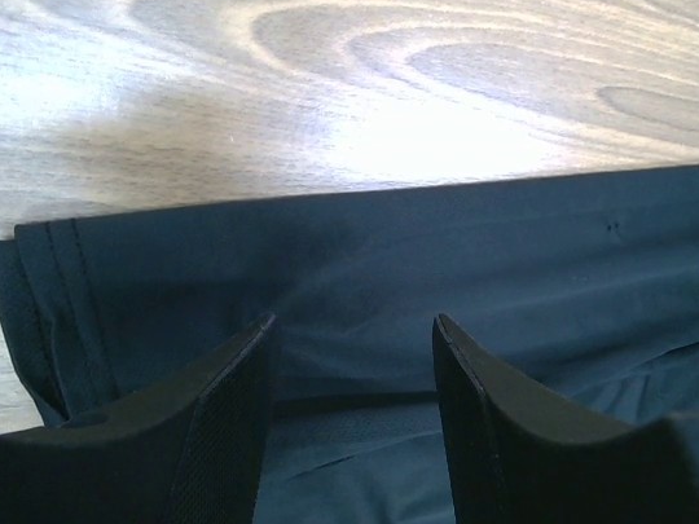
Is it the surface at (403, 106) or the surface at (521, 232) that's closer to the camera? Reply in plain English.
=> From the camera's viewpoint, the closer of the surface at (403, 106) and the surface at (521, 232) is the surface at (403, 106).
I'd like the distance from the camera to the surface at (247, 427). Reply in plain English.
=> From the viewpoint of this photo, the surface at (247, 427) is 0.110 metres away.
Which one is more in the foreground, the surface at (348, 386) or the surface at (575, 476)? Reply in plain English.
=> Checking the surface at (348, 386) against the surface at (575, 476), the one with less depth is the surface at (575, 476).
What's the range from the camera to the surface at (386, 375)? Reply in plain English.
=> Seen from the camera, the surface at (386, 375) lies at a depth of 0.210 metres.
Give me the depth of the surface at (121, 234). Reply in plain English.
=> The camera sees the surface at (121, 234) at a depth of 0.162 metres.
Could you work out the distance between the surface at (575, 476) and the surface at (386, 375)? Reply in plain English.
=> A straight line from the surface at (575, 476) to the surface at (386, 375) would be 0.167 metres long.
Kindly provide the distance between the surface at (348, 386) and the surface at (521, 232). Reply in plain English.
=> The actual distance between the surface at (348, 386) and the surface at (521, 232) is close to 0.100 metres.
